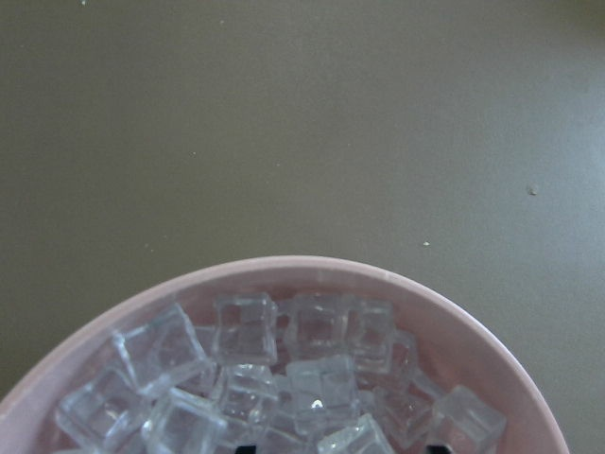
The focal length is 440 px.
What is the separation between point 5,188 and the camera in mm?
211

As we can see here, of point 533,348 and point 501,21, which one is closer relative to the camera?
point 533,348

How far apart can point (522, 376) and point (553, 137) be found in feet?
0.64

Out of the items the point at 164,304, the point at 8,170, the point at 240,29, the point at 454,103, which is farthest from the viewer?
the point at 454,103

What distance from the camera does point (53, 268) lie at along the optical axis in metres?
0.21

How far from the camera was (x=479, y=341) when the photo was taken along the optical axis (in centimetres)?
14.9

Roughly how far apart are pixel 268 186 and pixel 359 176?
5.3cm

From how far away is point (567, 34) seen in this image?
29.5cm

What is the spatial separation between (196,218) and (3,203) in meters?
0.09

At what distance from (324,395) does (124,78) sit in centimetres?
18.6

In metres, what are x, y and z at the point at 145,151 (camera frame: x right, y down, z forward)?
(-0.082, -0.038, 0.227)

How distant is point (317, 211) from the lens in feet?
0.80

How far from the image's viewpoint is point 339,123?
0.827 ft

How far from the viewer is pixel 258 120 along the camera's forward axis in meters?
0.24

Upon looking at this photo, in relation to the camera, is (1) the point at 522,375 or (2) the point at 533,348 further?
(2) the point at 533,348

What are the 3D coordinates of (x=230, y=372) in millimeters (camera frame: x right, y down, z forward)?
(-27, 54, 162)

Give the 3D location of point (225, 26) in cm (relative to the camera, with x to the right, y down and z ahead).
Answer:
(-4.4, -11.1, 24.4)

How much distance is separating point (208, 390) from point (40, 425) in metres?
0.06

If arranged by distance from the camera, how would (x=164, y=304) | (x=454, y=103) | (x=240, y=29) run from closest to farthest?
(x=164, y=304)
(x=240, y=29)
(x=454, y=103)

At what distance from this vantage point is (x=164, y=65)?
23.5 centimetres

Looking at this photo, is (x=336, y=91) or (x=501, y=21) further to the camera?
(x=501, y=21)

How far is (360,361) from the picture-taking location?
0.17 meters

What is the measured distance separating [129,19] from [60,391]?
0.619 feet
